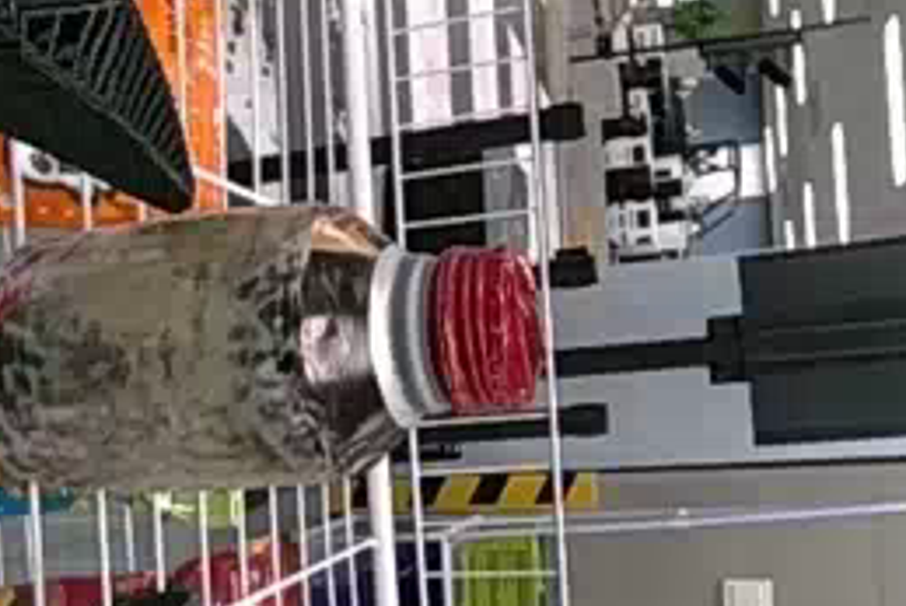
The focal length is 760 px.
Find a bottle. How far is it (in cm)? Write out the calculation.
Pixel: (173, 355)
Endpoints: (238, 208), (253, 484)
Size in the image = √((253 - 238)² + (484 - 208)²) = 276 px
Real size ≈ 6.2 cm
Depth = focal length · real size / size in the image = 760 · 6.2 / 276 = 17.1 cm
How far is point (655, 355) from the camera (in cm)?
125.2
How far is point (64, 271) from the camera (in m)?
0.169
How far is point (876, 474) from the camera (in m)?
1.881
